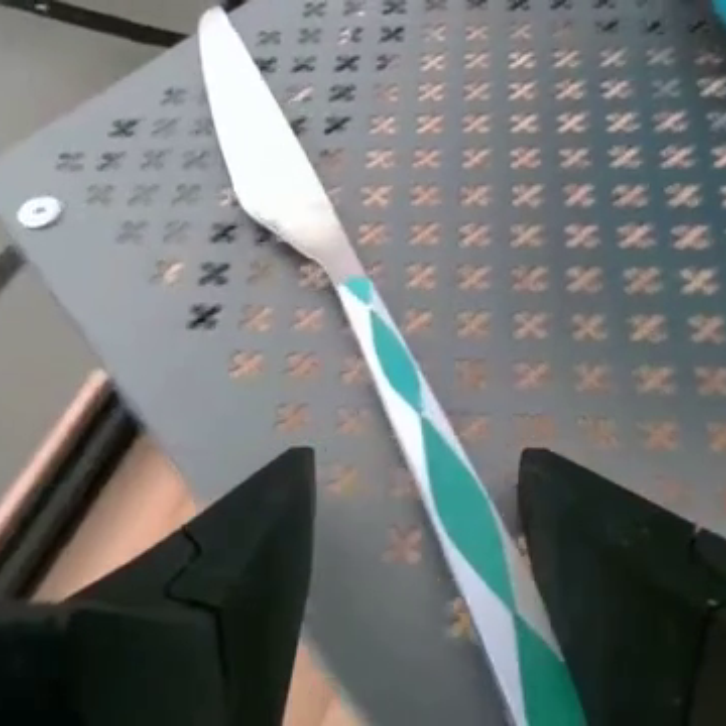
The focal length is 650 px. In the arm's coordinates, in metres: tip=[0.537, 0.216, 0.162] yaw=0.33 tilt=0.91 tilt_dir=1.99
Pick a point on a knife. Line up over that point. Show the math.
Knife: at (279, 188)
Spot straight below the gripper: (423, 491)
Offset right in the image ≈ -0.029 m
Offset up in the image ≈ 0.071 m
Image right, in the arm's axes = (cos(yaw), sin(yaw)) = (cos(0.33), sin(0.33)) = (0.946, 0.324)
Image up, in the arm's axes = (-sin(yaw), cos(yaw)) = (-0.324, 0.946)
Move = offset right * image right + offset up * image up = -0.029 * (0.946, 0.324) + 0.071 * (-0.324, 0.946) = (-0.050, 0.058) m
New position = tip + move = (0.537, 0.216) + (-0.050, 0.058) = (0.487, 0.274) m
Length of the move = sqrt((-0.050)^2 + 0.058^2) = 0.077 m
Lined up already (within 0.02 m)? 0.077 >= 0.02, so no
